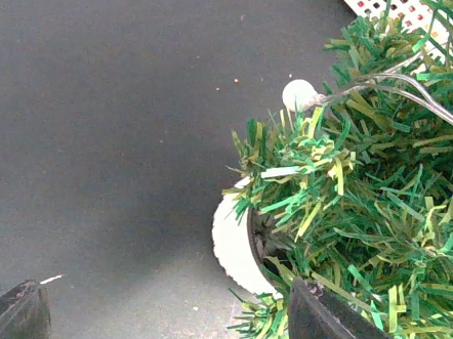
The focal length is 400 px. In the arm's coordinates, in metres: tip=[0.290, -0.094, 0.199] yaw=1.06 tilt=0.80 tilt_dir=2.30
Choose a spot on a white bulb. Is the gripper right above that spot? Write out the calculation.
White bulb: pixel (298, 93)
Where the gripper would land: (82, 293)
Error right in the picture ≈ 0.082 m
Error up in the picture ≈ 0.095 m
Picture right, in the arm's axes = (cos(yaw), sin(yaw)) = (cos(1.06), sin(1.06)) = (0.489, 0.872)
Picture up, in the arm's axes = (-sin(yaw), cos(yaw)) = (-0.872, 0.489)
Move = error right · picture right + error up · picture up = 0.082 · (0.489, 0.872) + 0.095 · (-0.872, 0.489) = (-0.043, 0.118) m
New position = tip + move = (0.290, -0.094) + (-0.043, 0.118) = (0.247, 0.024) m
Distance to move = √((-0.043)² + 0.118²) = 0.126 m
Lined up (within 0.02 m)? 0.126 ≥ 0.02, so no
